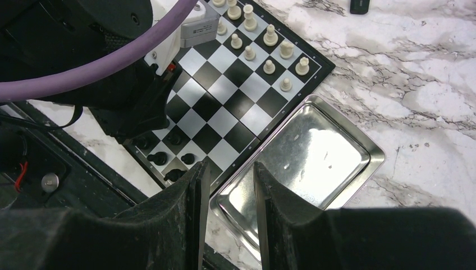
The z-distance from the camera to the black pawn located at (158, 157) is 0.331 metres.
The approach-axis offset between the TCP and the silver tray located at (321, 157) is 0.105 metres.
Seen from the wrist camera, the black pawn located at (158, 157) is offset from the fingertips by 0.105 metres left.
To be in line with the board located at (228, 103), the fingertips should slide 0.009 metres left.
The side of the gripper that the silver tray is on is the right.
